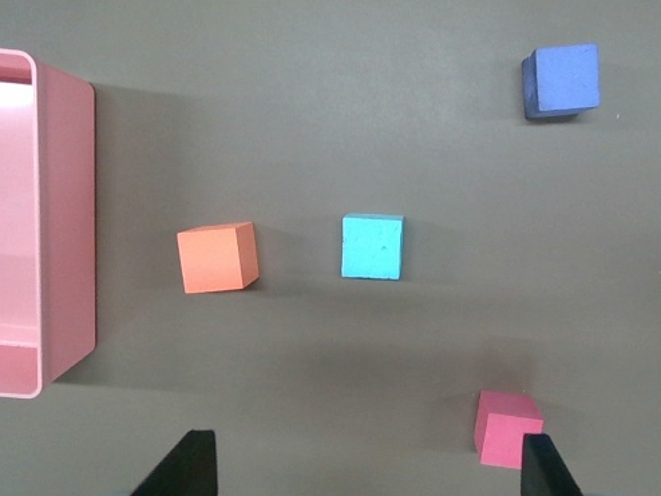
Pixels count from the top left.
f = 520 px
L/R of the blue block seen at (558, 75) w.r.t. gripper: right
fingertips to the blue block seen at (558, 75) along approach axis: 0.345 metres
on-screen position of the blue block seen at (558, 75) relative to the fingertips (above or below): above
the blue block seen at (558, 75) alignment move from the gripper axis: right by 0.156 metres, then up by 0.198 metres
